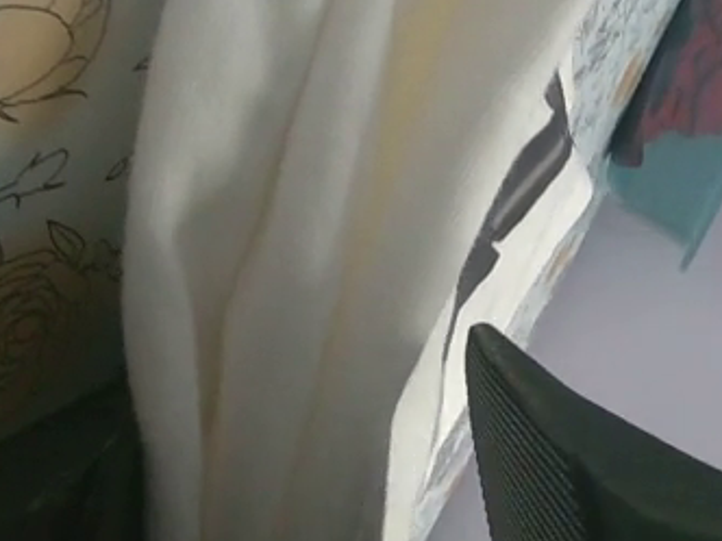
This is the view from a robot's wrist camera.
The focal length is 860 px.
camera depth of the point at (279,46): 100 millimetres
the point at (322,231) distance from the point at (288,79): 19 millimetres
the point at (51,420) depth: 96 millimetres
Euclidean the point at (14,353)–the point at (279,46): 50 millimetres
the point at (512,481) distance from lens: 104 millimetres
the point at (285,46) depth value: 100 millimetres
